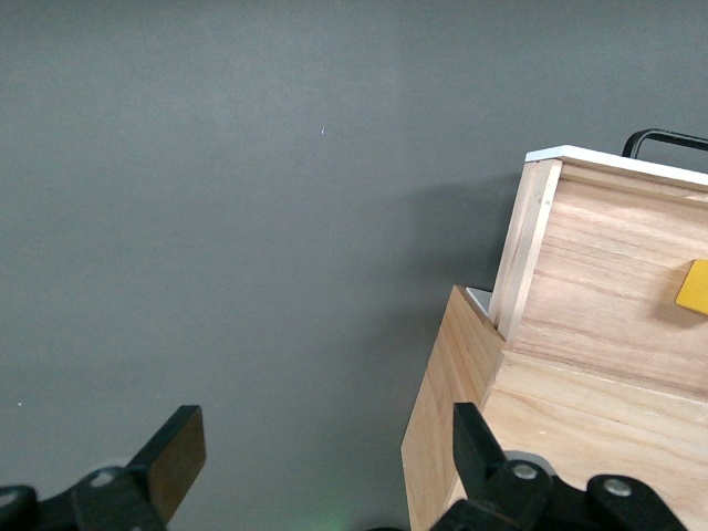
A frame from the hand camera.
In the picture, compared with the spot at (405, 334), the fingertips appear lower.
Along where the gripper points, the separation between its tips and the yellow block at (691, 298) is 25.8 centimetres.
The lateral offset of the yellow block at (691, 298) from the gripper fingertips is 34.0 centimetres to the right.
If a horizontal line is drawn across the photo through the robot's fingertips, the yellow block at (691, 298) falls above it.
